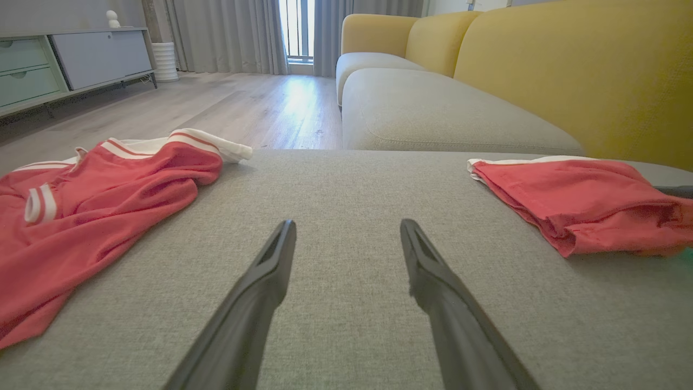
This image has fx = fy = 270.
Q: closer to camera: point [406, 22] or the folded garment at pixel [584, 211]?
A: Of point [406, 22] and the folded garment at pixel [584, 211], the one in front from the camera's view is the folded garment at pixel [584, 211].
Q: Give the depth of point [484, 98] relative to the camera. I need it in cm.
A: From where the picture was taken, point [484, 98] is about 86.5 centimeters away.
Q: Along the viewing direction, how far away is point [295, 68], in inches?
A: The camera is separated from point [295, 68] by 133.7 inches.
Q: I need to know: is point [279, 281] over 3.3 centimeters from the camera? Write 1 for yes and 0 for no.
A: 1
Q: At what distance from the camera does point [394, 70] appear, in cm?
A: The distance from the camera to point [394, 70] is 133.3 centimeters.
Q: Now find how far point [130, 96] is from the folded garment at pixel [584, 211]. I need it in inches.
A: From the folded garment at pixel [584, 211] to point [130, 96] it is 114.8 inches.
